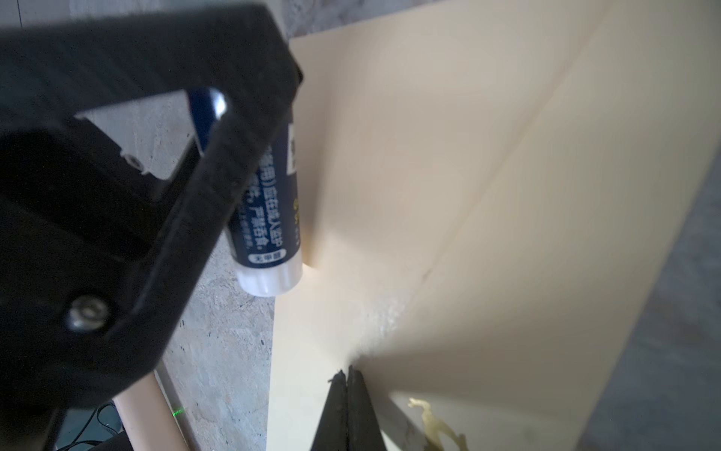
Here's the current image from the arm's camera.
At what distance from the camera does the surface at (487, 306) appear, in inches? Just the number.
2.6
Find the depth of the surface at (561, 422). I need it in inches. Just the number.
2.4
Kindly provide the distance between the surface at (487, 306) and the surface at (561, 422). I need it in inches. Just the number.
1.1
How far off is the surface at (320, 368) from whoever took this picture, in inches? Just the number.
4.3
